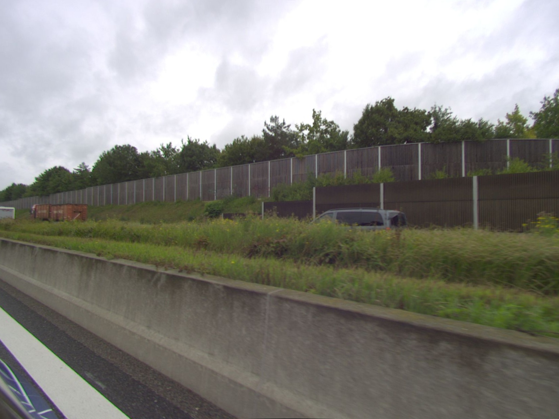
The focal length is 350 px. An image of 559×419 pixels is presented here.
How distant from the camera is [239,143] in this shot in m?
52.6

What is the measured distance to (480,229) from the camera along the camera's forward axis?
421 centimetres

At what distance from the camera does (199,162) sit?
6296 centimetres

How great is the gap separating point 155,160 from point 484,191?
63083mm

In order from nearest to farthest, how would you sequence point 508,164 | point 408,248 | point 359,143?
point 408,248, point 508,164, point 359,143

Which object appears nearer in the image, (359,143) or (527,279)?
(527,279)

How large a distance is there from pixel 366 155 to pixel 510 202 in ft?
64.2

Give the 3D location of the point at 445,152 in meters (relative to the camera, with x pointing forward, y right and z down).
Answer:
(33.73, 16.40, -5.50)

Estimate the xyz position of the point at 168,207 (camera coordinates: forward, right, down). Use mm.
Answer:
(61039, -19123, -293)

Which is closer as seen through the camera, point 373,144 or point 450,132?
point 450,132

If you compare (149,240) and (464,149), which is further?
(464,149)

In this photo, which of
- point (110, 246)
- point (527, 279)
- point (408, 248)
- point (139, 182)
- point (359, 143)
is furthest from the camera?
point (139, 182)

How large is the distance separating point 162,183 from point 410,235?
6666 centimetres

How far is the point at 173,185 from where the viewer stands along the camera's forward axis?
63895 millimetres

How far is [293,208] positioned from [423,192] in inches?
439

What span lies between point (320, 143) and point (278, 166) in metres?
6.85

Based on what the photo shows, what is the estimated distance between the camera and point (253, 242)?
17.2 ft

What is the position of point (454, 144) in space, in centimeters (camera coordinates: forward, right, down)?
(3351, 1710, -620)

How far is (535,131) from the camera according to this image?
120ft

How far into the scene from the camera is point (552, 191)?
17.5 meters

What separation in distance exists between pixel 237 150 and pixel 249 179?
18.7 ft

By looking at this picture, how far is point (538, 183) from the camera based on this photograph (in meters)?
17.9

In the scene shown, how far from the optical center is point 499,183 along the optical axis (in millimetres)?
19192
